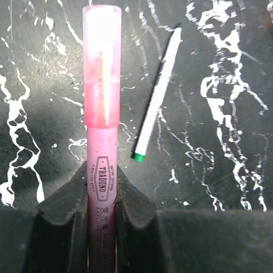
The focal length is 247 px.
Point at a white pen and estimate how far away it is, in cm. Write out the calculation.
Pixel: (157, 94)
Edge pixels: (137, 160), (180, 25)
Span in the image = sqrt((180 - 137)^2 + (160 - 25)^2) = 142 px
True span ≈ 13.2 cm
Distance = focal length * true span / span in the image = 247 * 13.2 / 142 = 23.0 cm
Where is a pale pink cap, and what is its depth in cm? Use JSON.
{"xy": [102, 65], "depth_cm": 8.0}
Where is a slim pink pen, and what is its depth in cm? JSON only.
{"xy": [102, 153], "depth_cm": 8.6}
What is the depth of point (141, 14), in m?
0.22
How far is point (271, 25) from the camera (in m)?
0.26
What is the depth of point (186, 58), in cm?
23.9
